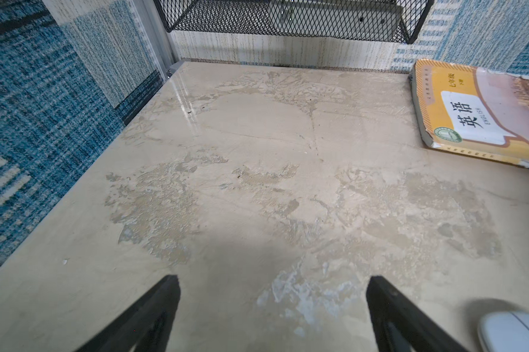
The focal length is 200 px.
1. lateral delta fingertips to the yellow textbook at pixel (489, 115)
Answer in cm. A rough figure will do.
right by 27 centimeters
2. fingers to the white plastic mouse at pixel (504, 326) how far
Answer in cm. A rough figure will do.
15 centimeters
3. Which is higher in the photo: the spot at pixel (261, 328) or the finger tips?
the finger tips
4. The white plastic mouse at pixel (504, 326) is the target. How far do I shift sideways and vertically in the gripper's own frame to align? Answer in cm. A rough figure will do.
right by 14 centimeters, down by 5 centimeters
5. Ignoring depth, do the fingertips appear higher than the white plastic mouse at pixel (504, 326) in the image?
yes
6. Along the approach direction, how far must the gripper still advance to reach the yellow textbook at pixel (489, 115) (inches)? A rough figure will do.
8 inches
